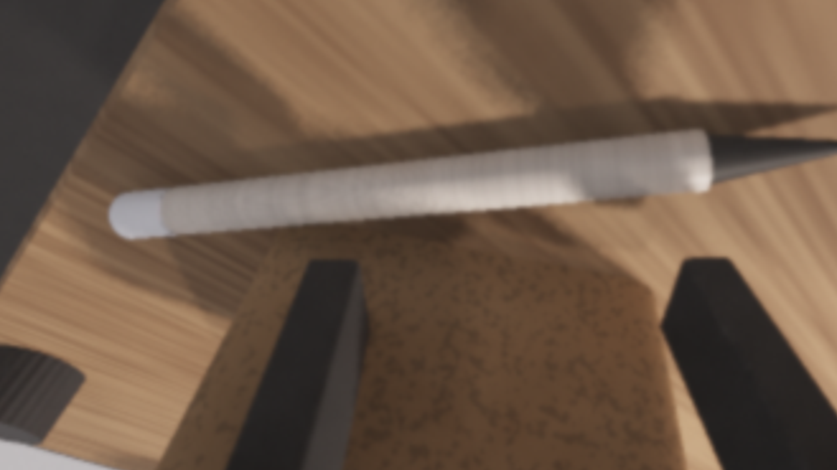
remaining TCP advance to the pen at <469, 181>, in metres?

Looks like 0.010 metres.

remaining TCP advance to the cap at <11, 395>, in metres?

Looks like 0.049 metres.

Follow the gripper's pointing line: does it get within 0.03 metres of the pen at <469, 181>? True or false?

true

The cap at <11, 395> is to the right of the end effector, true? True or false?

false

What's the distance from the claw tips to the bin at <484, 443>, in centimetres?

Estimated at 2.8 centimetres.

